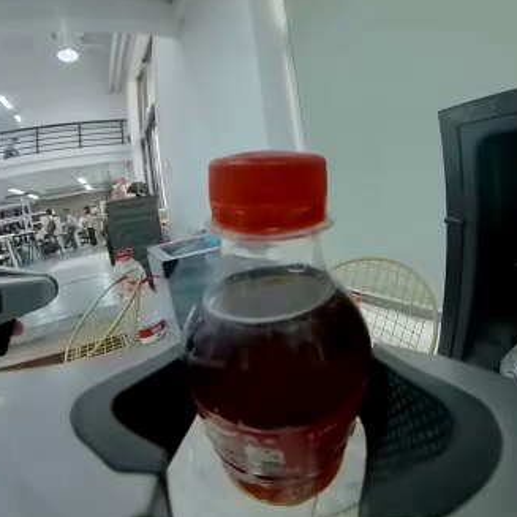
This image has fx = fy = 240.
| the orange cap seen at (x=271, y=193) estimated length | 3.9 centimetres |
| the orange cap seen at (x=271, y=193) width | 2.5 centimetres |
